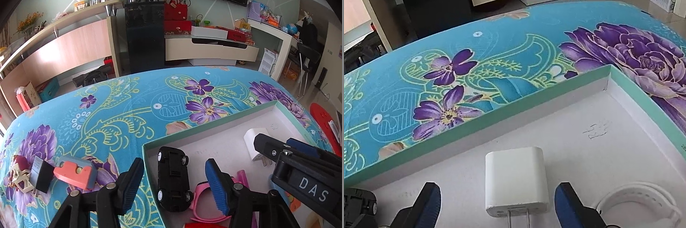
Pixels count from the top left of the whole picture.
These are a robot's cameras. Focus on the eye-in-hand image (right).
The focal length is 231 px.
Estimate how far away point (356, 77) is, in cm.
30.8
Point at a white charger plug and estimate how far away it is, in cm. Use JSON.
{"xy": [516, 183], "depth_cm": 14.6}
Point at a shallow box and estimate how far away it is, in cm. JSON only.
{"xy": [482, 129], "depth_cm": 19.2}
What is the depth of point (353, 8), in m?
1.005
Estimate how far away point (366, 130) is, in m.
0.241
